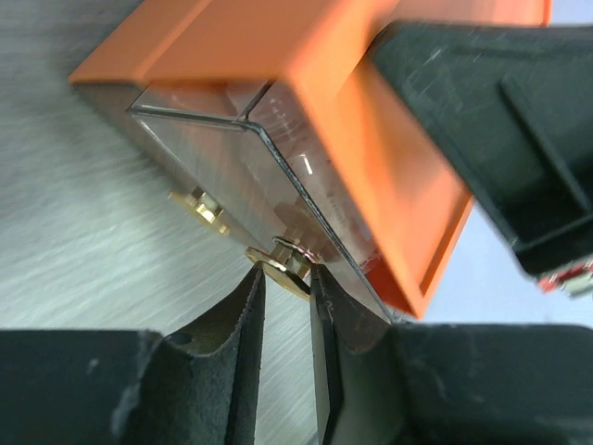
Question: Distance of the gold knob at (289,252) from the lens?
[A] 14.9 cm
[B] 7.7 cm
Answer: A

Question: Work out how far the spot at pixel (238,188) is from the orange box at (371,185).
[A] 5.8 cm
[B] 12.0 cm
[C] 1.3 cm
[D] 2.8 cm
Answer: A

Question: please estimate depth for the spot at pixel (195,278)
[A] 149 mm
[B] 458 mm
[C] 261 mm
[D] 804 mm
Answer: C

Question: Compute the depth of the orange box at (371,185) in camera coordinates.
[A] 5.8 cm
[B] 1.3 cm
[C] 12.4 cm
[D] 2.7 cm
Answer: C

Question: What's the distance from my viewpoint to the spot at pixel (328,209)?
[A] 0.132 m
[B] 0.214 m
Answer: A

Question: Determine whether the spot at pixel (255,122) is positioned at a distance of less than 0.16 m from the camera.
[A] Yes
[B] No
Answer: A

